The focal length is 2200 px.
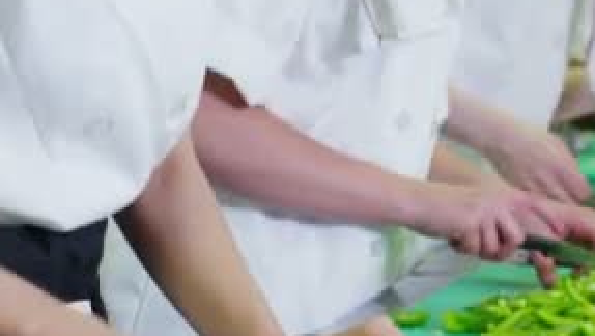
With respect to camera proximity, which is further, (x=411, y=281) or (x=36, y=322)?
(x=411, y=281)

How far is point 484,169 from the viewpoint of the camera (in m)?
3.09

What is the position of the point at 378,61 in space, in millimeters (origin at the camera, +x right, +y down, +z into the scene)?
(87, -115, 2381)

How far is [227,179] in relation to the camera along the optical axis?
2235 mm

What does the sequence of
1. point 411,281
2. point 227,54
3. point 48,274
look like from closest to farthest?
point 48,274 → point 227,54 → point 411,281

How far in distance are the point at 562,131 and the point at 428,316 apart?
5.21 ft

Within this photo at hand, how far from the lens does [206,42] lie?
1.78 m

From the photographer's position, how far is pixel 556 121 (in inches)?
136

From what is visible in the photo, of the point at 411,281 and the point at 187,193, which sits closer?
the point at 187,193

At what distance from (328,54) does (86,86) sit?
0.76m

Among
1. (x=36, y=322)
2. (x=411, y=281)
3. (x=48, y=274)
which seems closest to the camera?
(x=36, y=322)

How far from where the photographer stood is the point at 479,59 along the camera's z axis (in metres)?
3.11

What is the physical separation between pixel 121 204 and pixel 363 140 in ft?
2.50

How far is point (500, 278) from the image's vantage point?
98.0 inches

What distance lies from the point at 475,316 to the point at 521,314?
0.18 feet

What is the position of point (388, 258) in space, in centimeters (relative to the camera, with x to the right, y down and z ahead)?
(10, 10, 247)

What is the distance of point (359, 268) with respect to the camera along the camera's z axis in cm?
242

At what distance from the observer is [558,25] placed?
316 cm

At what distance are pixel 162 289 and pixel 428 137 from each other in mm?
705

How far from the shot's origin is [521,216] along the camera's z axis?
236 centimetres

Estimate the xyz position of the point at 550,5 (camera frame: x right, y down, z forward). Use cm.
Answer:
(36, -23, 314)

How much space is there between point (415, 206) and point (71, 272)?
0.68 meters

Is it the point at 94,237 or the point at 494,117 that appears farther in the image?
the point at 494,117
